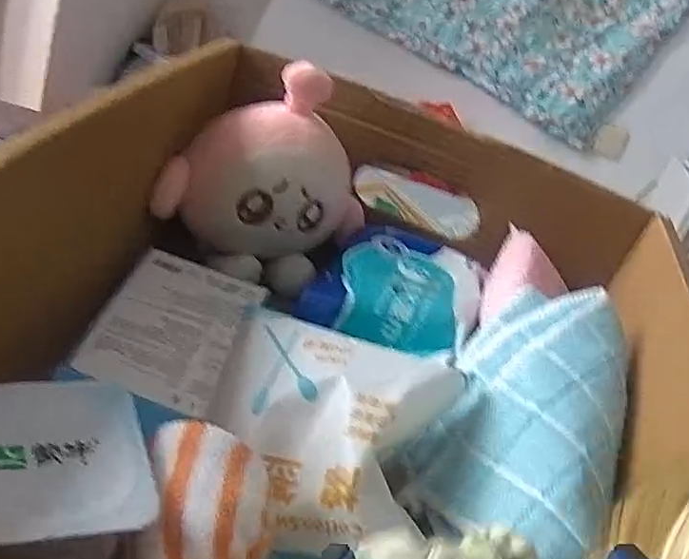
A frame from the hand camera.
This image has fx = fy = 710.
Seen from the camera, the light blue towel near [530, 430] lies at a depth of 27.8 cm.
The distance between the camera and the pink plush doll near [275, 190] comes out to 38.1 cm.
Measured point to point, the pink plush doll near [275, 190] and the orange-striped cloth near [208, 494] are 21.0 cm apart.
